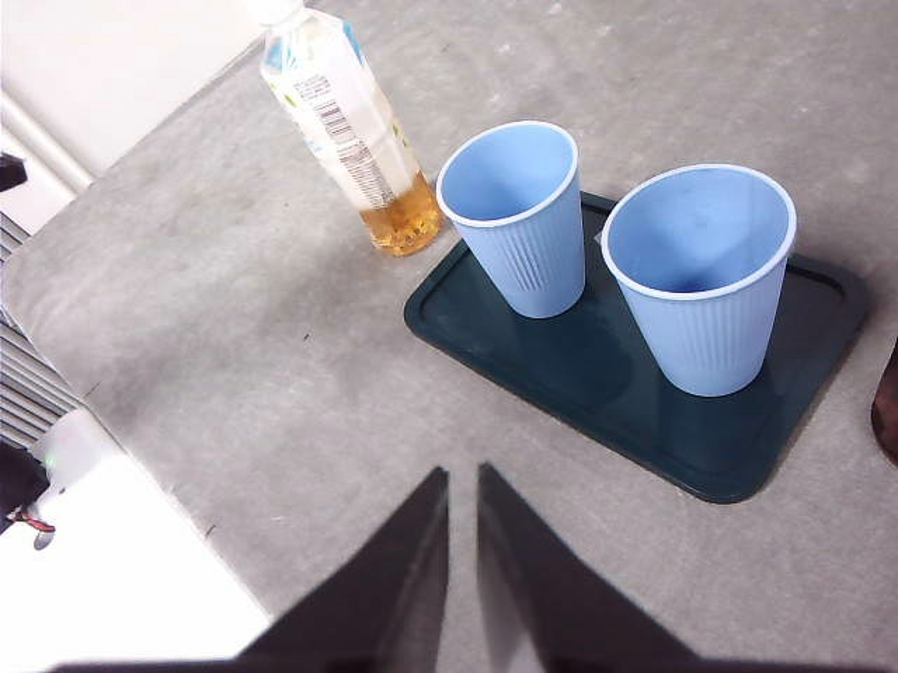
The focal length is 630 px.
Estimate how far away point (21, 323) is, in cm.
66.4
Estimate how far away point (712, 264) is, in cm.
35.1
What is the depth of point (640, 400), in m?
0.368
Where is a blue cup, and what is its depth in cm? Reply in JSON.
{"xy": [510, 185], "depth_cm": 40.4}
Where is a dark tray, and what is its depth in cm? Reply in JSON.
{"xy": [581, 365], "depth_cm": 39.5}
